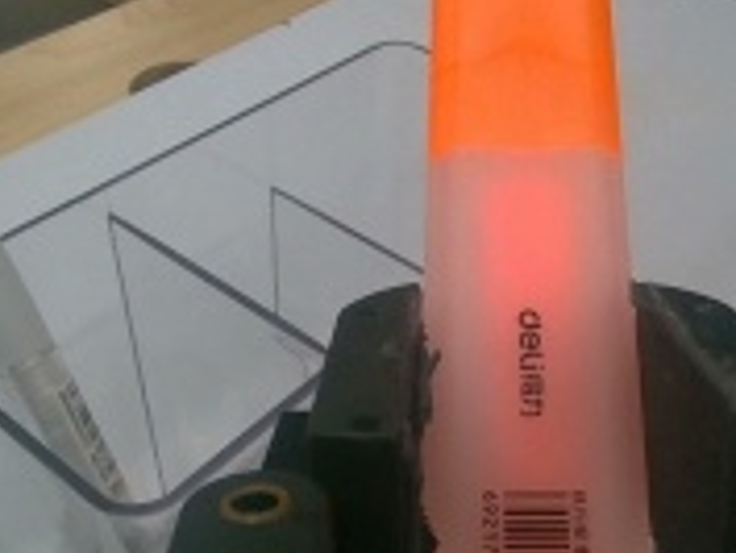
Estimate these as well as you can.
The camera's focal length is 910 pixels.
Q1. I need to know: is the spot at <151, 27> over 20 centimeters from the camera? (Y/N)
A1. Y

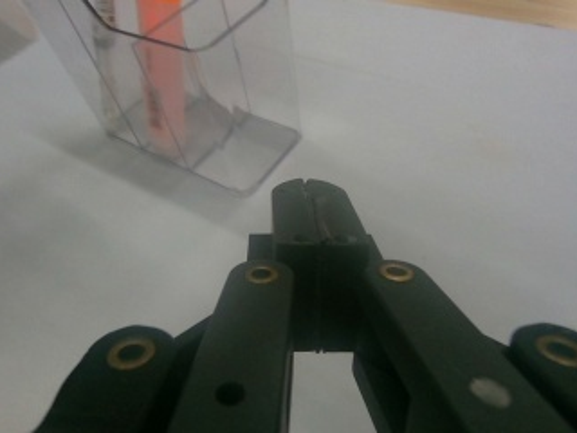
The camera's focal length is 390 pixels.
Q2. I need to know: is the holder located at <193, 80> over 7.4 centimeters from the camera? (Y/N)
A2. Y

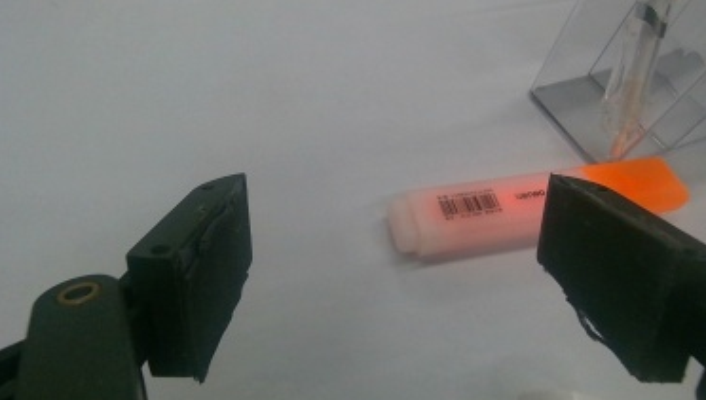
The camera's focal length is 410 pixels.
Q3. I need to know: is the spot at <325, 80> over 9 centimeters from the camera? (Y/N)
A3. Y

